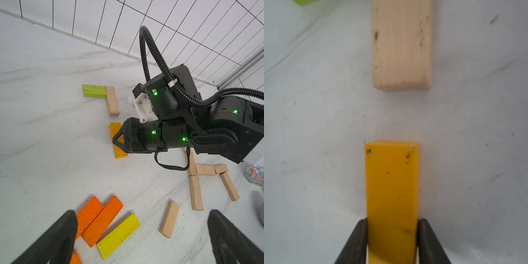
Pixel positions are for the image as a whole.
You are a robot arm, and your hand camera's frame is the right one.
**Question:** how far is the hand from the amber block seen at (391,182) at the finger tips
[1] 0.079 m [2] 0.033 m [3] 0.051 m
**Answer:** 2

